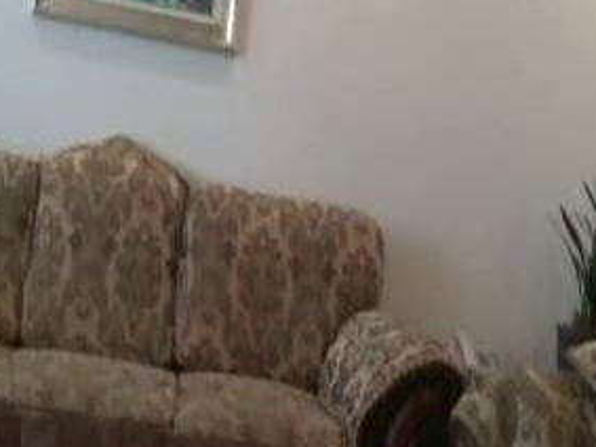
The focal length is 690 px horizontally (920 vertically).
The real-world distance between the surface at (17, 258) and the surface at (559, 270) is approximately 7.4 ft.
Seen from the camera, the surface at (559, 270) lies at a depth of 10.1 ft.
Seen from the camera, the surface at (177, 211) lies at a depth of 8.5 ft.
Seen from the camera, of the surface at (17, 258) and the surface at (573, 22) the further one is the surface at (573, 22).
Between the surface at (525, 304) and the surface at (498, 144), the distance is 1.8 ft.
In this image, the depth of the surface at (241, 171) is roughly 9.5 ft.
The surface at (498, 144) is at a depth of 10.0 ft.
